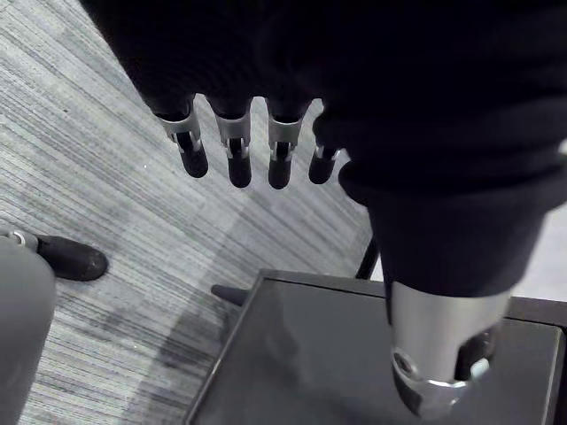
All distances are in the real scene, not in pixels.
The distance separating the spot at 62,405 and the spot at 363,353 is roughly 58 centimetres.
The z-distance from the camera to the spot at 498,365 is 16 centimetres.
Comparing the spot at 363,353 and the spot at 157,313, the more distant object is the spot at 157,313.
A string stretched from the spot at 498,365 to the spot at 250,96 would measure 20 centimetres.
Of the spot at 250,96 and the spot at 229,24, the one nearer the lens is the spot at 229,24.
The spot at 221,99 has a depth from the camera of 8 centimetres.
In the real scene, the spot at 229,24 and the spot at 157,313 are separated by 62 centimetres, point to point.
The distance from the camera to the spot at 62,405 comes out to 47 centimetres.
